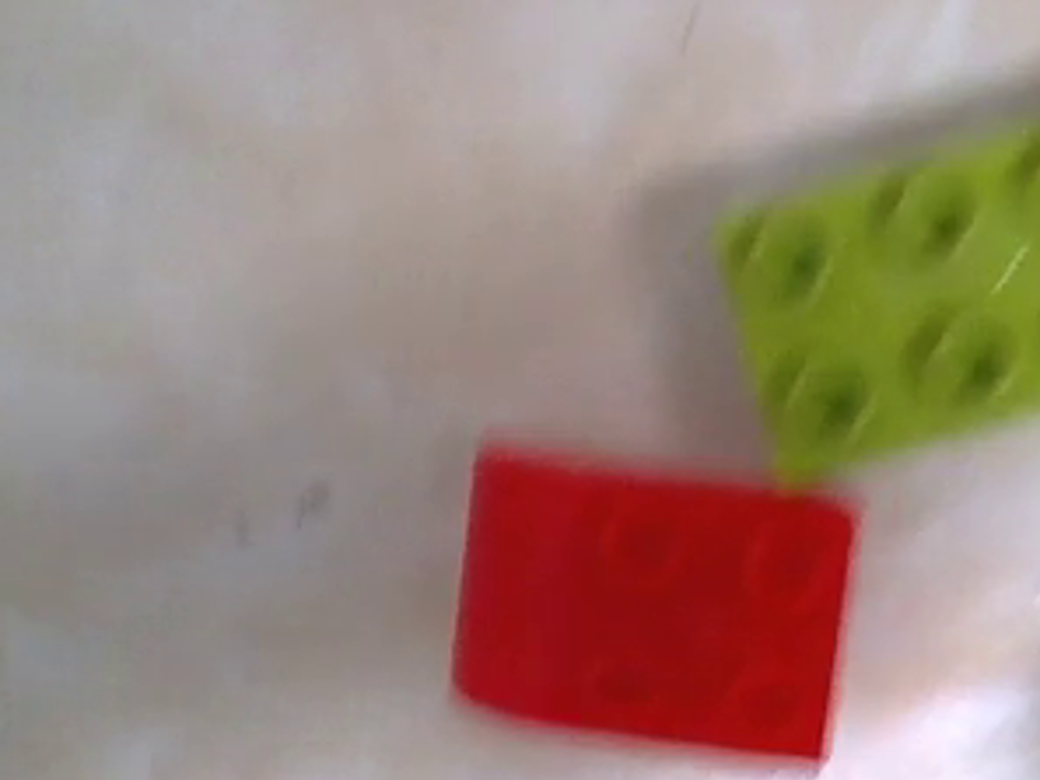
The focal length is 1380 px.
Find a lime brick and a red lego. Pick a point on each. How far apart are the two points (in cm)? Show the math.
Lime brick: at (978, 285), depth: about 15.3 cm
Red lego: at (635, 603), depth: about 15.7 cm
Gap across the image: about 5.2 cm
Depth gap = 15.7 - 15.3 = 0.4 cm
Straight-line distance = sqrt(gap across the image^2 + depth gap^2) = sqrt(5.2^2 + 0.4^2) = 5.2 cm
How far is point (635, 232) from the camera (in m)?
0.173
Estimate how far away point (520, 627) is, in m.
0.161
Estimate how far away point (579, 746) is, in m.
0.178
